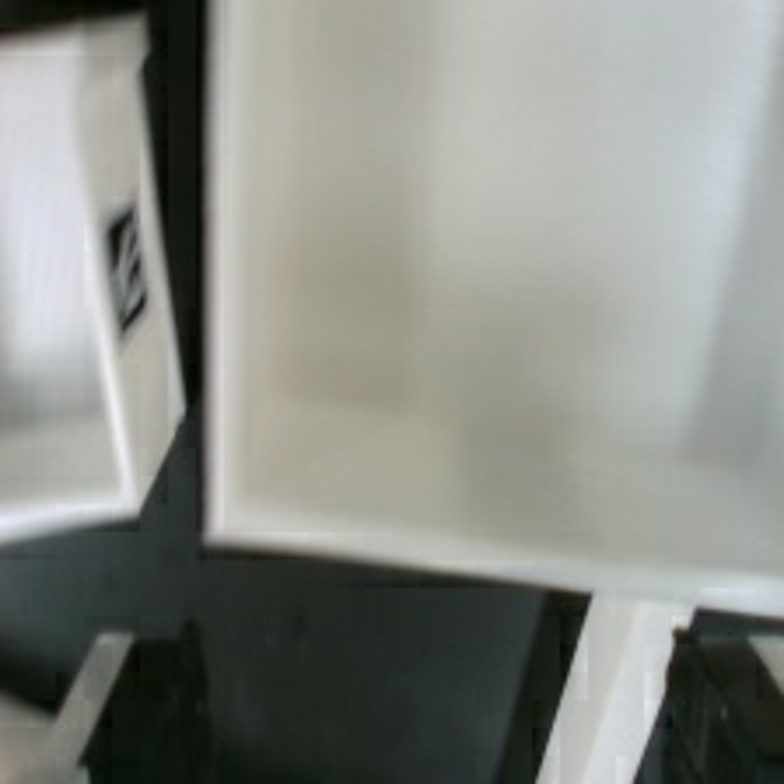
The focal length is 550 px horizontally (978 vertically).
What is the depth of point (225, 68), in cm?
19.6
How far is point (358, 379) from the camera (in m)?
0.222
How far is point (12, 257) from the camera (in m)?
0.213
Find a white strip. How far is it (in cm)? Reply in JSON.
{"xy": [631, 684], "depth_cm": 21.9}
